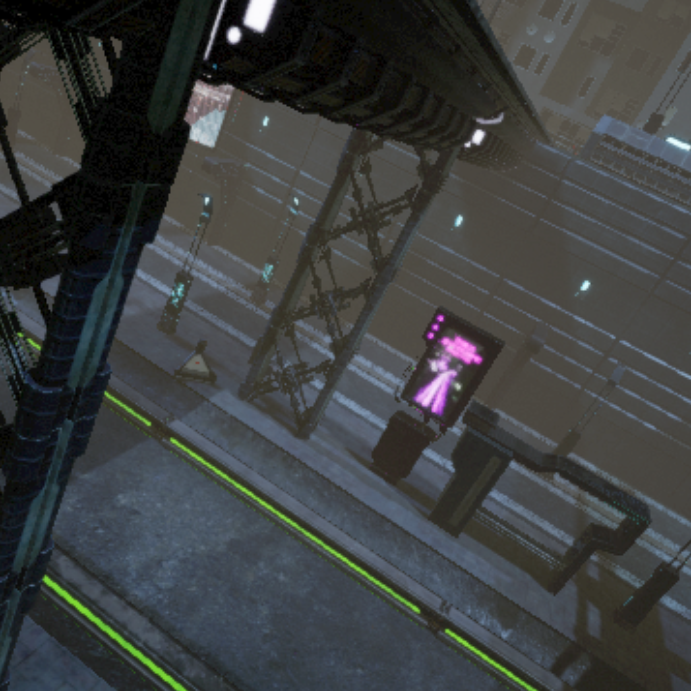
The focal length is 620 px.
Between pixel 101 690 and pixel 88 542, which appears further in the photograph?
pixel 88 542

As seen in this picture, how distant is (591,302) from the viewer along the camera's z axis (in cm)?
3014

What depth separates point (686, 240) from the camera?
28.2 meters

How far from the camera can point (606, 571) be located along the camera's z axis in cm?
2265

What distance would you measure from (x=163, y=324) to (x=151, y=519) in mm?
9227

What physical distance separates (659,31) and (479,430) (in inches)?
1441

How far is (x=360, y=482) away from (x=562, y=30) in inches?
1341

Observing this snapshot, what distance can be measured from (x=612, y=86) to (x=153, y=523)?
42820 millimetres

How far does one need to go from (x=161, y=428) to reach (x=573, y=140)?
35043 millimetres

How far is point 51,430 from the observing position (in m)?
6.83

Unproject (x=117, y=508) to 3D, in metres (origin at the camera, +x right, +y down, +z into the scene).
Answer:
(-6.16, 4.39, 15.99)

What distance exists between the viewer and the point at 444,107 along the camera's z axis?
12.6m

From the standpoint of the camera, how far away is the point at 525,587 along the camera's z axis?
1946cm

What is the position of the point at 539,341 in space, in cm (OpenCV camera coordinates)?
(823, -9, 2754)

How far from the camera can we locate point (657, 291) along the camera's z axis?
1141 inches

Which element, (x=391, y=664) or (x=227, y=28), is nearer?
(x=227, y=28)

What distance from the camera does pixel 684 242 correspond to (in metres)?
28.2

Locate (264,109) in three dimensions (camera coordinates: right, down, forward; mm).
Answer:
(-4475, -12562, 33489)

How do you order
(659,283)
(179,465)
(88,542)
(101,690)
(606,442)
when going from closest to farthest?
(101,690)
(88,542)
(179,465)
(659,283)
(606,442)

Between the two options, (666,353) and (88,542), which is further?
(666,353)

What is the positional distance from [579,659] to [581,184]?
20.0 meters

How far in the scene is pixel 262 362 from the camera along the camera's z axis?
21306mm

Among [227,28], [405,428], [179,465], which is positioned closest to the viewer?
[227,28]
